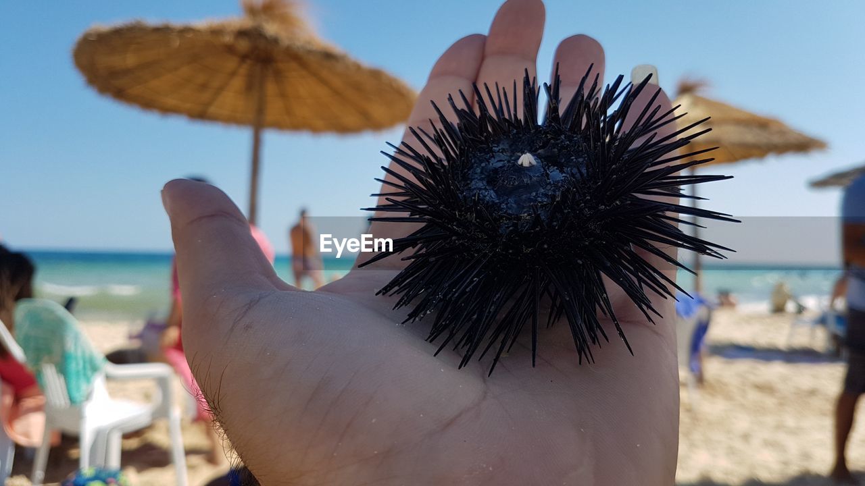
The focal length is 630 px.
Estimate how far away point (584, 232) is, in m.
1.48
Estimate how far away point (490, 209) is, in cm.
148.4
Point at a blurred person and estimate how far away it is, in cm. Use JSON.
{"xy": [178, 346], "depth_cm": 354.9}
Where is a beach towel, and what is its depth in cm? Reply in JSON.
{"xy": [57, 346], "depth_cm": 285.1}
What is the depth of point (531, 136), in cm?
156.0
